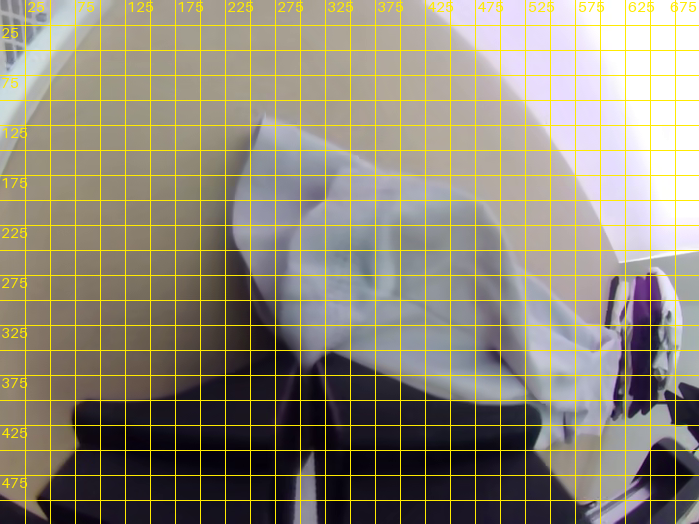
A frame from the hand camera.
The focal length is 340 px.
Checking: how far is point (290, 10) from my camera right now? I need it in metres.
0.173m
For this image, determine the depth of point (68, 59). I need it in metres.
0.093m
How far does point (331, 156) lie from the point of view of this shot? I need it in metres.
0.161m
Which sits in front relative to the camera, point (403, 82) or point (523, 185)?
point (403, 82)
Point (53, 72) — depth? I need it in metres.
0.087m
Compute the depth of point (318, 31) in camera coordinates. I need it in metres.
0.183m
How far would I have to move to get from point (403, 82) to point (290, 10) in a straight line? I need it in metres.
0.097m
